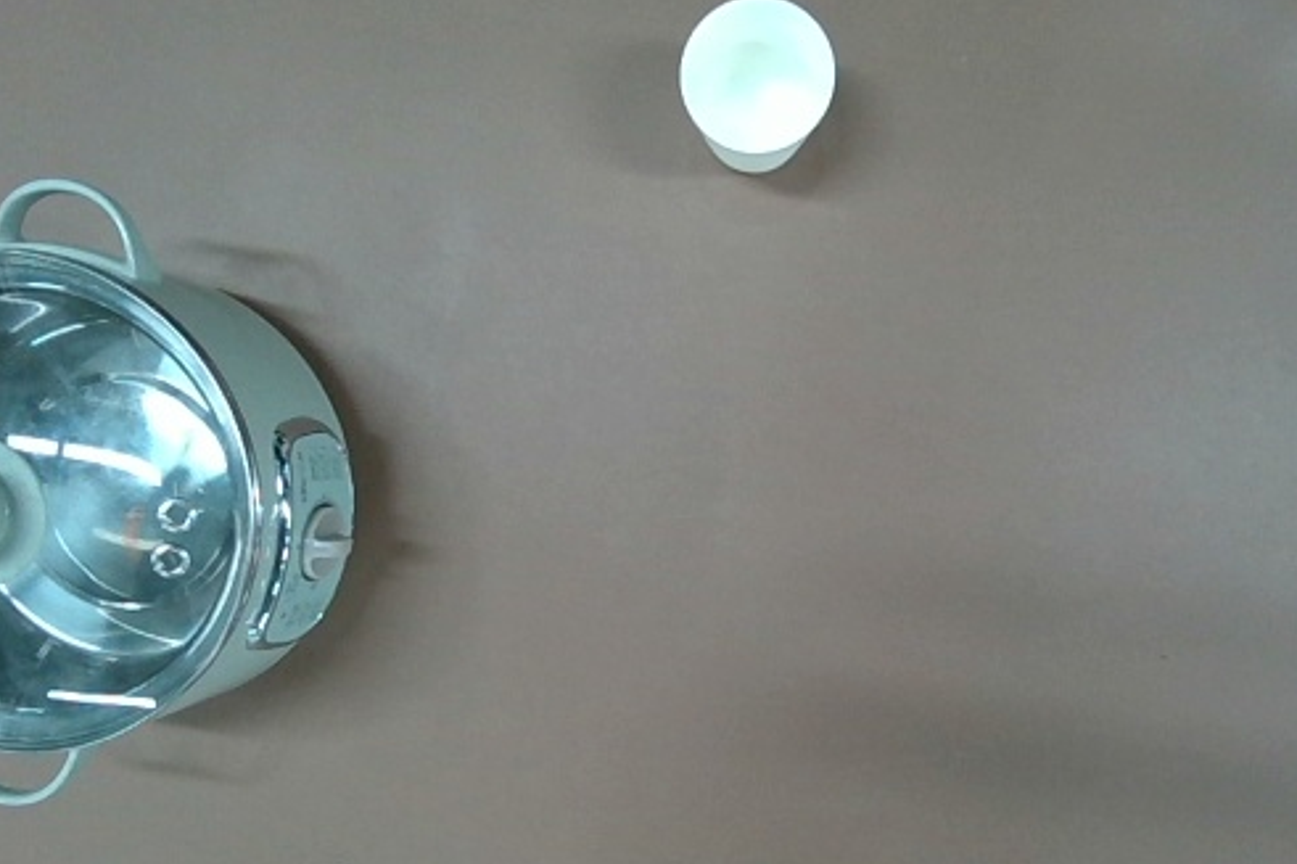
- Tell me if the cup would slide into a 20 cm opening without touching the sides. Answer yes or no.
- yes
